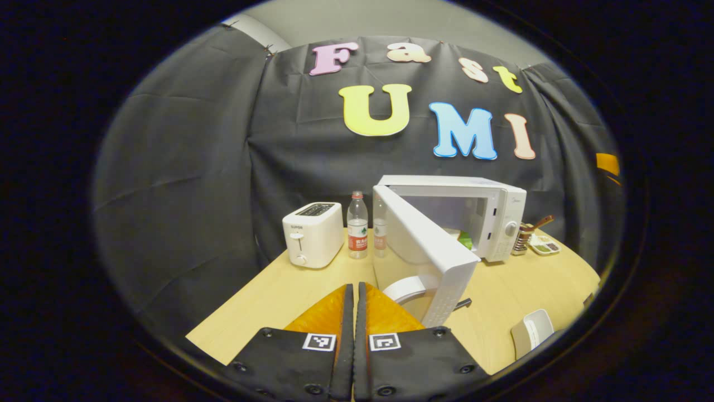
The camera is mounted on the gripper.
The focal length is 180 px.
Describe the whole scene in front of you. A light wooden table holds a white toaster, a clear plastic bottle with a red and white label, and a white microwave with its door open. Behind it, black fabric is hung up with colorful letters reading "Fast UMI". My gripper reaches in from the bottom of the view.
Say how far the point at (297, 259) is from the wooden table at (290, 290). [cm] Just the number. 12.2
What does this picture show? It shows a gripper in front of a table with kitchen appliances, with colorful letters on a black backdrop behind.
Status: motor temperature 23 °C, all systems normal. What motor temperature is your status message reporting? 23 °C
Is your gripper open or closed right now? My gripper looks closed, or very nearly so.
